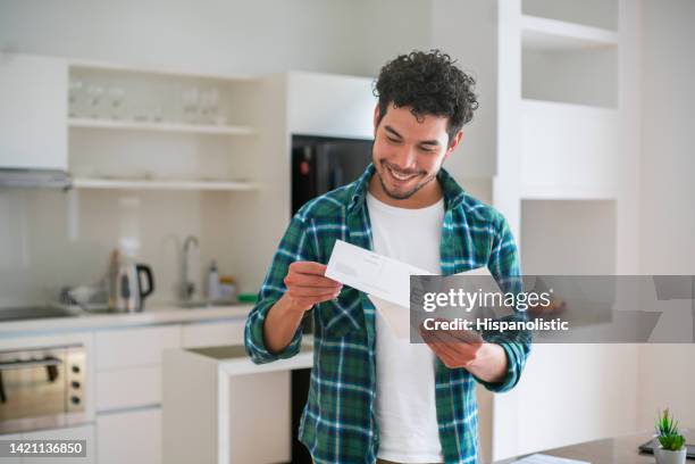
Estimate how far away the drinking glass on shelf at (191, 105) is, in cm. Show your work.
Edges: (190, 87), (190, 122)
True size ≈ 19.4 cm
Size in pixels = 122 - 87 = 35 px
Focal length ≈ 860 px
Distance from the camera = focal length * true size / size in pixels = 860 * 19.4 / 35 = 476.7 cm
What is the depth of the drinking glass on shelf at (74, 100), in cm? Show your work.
Edges: (76, 80), (75, 116)
True size ≈ 18.7 cm
Size in pixels = sqrt((76 - 75)^2 + (116 - 80)^2) = 36 px
Distance from the camera = focal length * true size / size in pixels = 860 * 18.7 / 36 = 446.7 cm
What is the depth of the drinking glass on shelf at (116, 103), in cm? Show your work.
Edges: (116, 87), (118, 119)
True size ≈ 16.8 cm
Size in pixels = sqrt((118 - 116)^2 + (119 - 87)^2) = 32 px
Distance from the camera = focal length * true size / size in pixels = 860 * 16.8 / 32 = 451.5 cm
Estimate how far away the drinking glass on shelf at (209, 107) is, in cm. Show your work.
Edges: (209, 87), (211, 123)
True size ≈ 19.7 cm
Size in pixels = sqrt((211 - 209)^2 + (123 - 87)^2) = 36 px
Distance from the camera = focal length * true size / size in pixels = 860 * 19.7 / 36 = 470.6 cm
